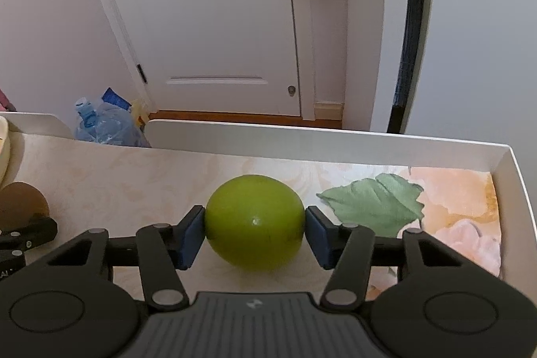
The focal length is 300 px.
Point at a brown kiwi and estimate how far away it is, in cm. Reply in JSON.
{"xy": [19, 203], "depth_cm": 16.9}
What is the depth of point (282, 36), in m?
1.042
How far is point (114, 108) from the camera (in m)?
0.954
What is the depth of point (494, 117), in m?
0.204
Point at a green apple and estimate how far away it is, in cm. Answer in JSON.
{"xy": [254, 217], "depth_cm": 11.4}
